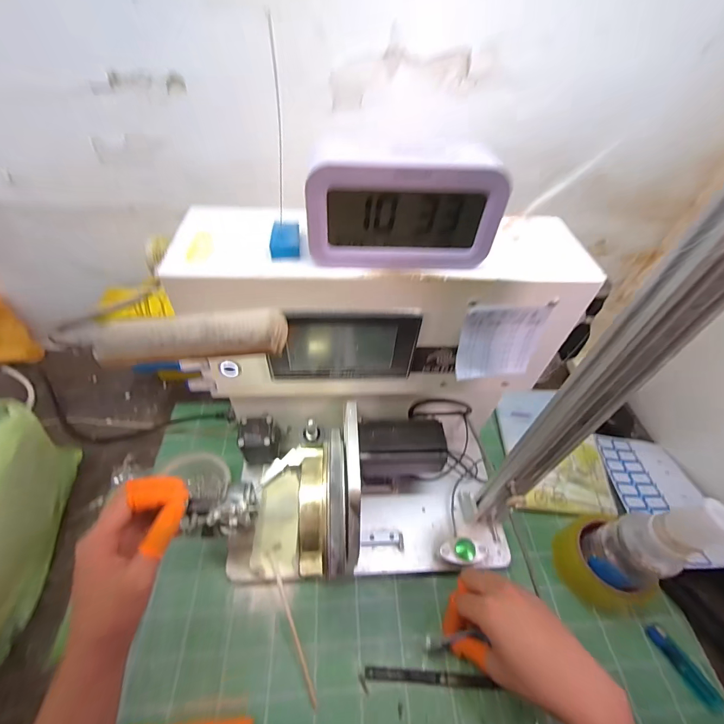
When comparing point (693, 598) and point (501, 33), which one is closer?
point (501, 33)

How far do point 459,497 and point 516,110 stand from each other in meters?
0.495

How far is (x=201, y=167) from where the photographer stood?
456 mm

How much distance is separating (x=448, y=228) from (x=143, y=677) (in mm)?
523

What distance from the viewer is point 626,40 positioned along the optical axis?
1.230 feet

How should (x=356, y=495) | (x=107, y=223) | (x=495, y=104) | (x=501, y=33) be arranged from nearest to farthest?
(x=356, y=495)
(x=501, y=33)
(x=495, y=104)
(x=107, y=223)

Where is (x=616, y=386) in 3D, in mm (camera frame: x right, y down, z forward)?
(177, 17, 249)

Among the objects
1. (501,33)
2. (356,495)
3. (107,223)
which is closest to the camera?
(356,495)

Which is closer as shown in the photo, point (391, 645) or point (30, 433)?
point (391, 645)

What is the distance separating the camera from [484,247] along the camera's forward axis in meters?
0.270

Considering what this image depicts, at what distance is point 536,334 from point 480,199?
0.144m

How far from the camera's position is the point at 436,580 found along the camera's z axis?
438 millimetres

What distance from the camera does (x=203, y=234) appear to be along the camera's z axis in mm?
300

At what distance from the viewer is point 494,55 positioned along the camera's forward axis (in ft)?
1.293

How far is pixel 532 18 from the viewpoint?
373 mm

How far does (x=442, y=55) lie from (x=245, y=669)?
2.280 ft

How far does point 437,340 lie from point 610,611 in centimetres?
39.5

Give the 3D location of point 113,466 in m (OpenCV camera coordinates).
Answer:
(-0.353, 0.148, 0.506)

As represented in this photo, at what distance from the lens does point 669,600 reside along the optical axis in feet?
1.439

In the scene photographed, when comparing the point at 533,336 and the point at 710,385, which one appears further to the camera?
the point at 710,385

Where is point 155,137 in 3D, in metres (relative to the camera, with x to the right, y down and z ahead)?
(-0.249, -0.271, 0.430)

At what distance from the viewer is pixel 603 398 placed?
0.260 metres

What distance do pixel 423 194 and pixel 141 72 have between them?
374mm
